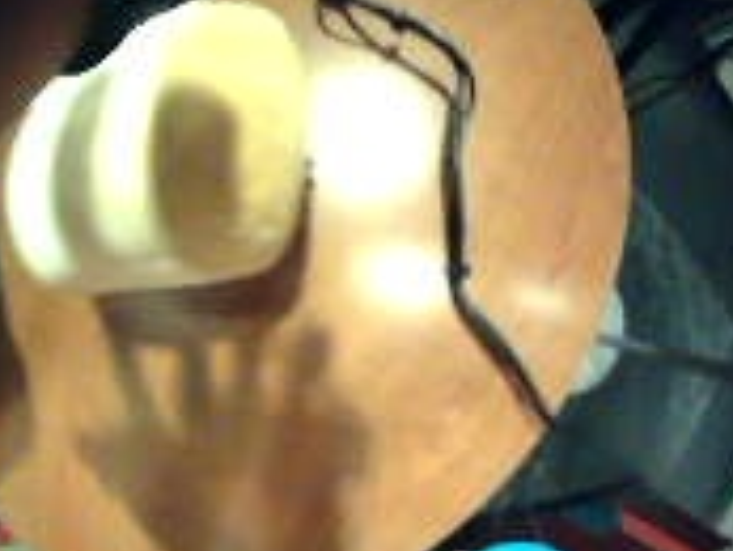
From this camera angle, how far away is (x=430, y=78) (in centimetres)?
16.4

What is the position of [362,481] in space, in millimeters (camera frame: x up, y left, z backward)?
(-114, 2, -156)

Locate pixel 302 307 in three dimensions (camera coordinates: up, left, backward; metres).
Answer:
(-0.015, 0.031, -0.156)

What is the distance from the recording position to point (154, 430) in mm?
148

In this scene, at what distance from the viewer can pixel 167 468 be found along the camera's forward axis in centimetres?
14.7

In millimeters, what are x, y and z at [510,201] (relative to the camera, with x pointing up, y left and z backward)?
(42, -77, -165)

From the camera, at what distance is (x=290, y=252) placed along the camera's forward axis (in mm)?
157

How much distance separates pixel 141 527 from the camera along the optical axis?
0.144 m

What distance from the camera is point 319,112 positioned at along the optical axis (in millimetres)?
158

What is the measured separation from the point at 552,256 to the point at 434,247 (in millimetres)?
71

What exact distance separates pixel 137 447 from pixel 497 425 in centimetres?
21.6

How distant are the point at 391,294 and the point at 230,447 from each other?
0.121m

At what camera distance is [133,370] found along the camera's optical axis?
0.486 feet

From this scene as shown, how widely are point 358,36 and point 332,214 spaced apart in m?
0.106

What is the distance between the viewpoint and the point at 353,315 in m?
0.158

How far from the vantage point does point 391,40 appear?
0.529 ft

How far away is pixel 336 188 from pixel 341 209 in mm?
11

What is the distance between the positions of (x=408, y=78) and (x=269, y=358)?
167mm
